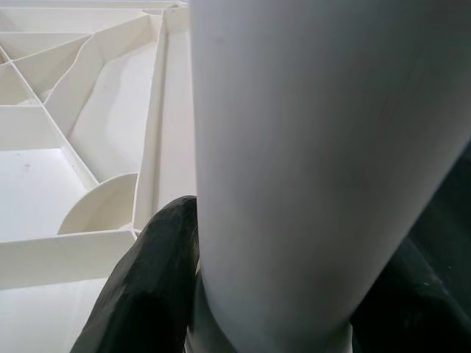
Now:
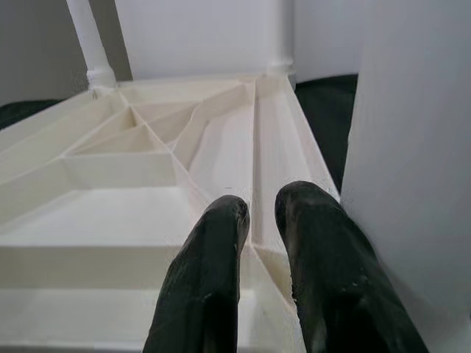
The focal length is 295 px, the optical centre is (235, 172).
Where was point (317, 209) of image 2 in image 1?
on the gripper
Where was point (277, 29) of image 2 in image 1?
out of view
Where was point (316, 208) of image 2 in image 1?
on the gripper
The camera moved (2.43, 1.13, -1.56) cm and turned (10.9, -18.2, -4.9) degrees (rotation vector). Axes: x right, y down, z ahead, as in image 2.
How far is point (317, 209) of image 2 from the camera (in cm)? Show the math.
Same point in image 1: it moves with the camera, so can't triangulate
Estimated depth ≈ 7.6 cm
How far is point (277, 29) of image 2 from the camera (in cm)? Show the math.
Same point in image 1: out of view, so can't triangulate
Estimated depth ≈ 50.0 cm
